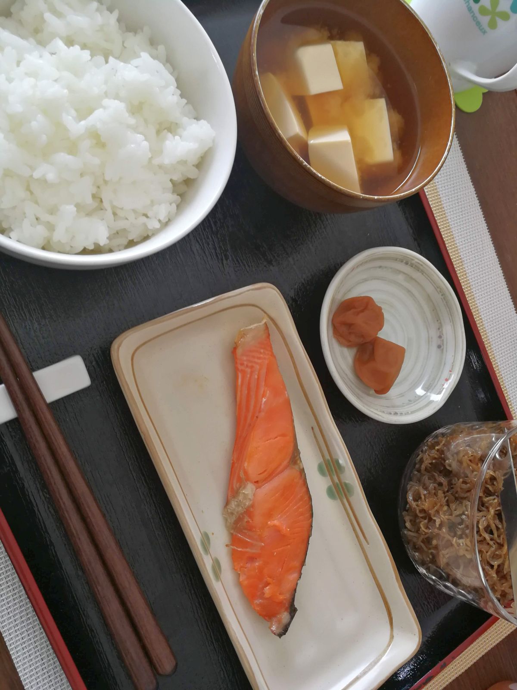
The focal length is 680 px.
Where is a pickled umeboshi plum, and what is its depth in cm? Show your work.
Position in the image: (379, 364)
Edges: (374, 390), (383, 338)
Span in pixels = √((383 - 374)² + (390 - 338)²) = 53 px
Real span ≈ 2.7 cm
Distance = focal length × real span / span in pixels = 680 × 2.7 / 53 = 34.6 cm
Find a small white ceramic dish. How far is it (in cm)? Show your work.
Position in the image: (405, 327)
Edges: (383, 247), (416, 421)
Span in pixels = √((416 - 383)² + (421 - 247)²) = 177 px
Real span ≈ 9.6 cm
Distance = focal length × real span / span in pixels = 680 × 9.6 / 177 = 36.9 cm
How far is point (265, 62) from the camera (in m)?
0.315
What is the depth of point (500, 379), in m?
0.385
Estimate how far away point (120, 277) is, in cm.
32.0
